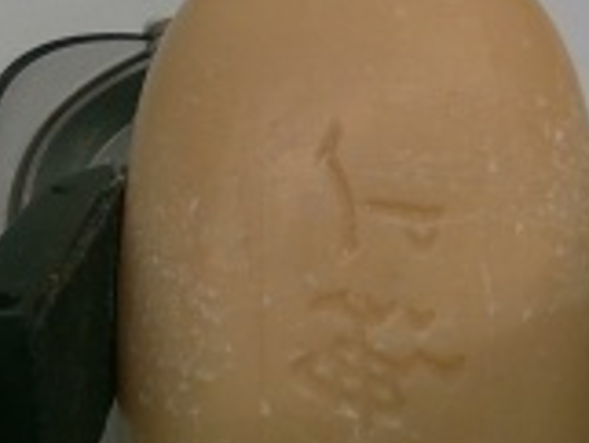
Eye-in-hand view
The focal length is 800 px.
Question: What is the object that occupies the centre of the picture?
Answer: It is a smooth, tan, rounded object with marks indented in its surface, though its exact identity is unclear.

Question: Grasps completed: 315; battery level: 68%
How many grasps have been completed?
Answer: A total of 315 grasps have been completed.

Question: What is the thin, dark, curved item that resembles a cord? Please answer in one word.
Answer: Cable

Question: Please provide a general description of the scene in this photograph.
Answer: A smooth, tan object with a rounded top fills most of the view, with markings pressed into its surface and small pale flecks scattered over it. Dark equipment, including a thin curved cable-like strand, is visible at the left, against a pale grey background.

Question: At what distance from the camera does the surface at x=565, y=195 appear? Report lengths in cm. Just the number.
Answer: 8.3

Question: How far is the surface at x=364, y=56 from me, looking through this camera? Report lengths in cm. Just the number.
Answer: 8.3

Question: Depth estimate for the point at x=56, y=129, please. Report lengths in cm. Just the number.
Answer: 15.3

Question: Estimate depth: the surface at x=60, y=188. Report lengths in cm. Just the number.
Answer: 9.2

